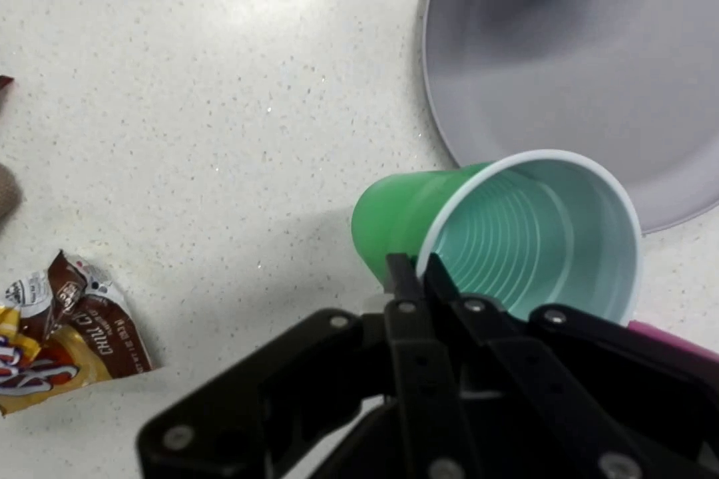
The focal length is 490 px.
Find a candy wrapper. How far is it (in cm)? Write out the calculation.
Pixel: (58, 343)
Opposite edges: (34, 273), (70, 390)
Span in pixels = sqrt((70 - 34)^2 + (390 - 273)^2) = 122 px
True span ≈ 9.2 cm
Distance = focal length * true span / span in pixels = 490 * 9.2 / 122 = 37.0 cm
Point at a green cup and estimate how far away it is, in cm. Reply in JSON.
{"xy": [523, 218], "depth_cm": 21.8}
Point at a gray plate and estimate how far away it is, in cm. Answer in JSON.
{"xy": [606, 78], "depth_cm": 33.0}
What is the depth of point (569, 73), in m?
0.329
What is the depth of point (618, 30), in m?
0.324
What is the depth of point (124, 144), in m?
0.341
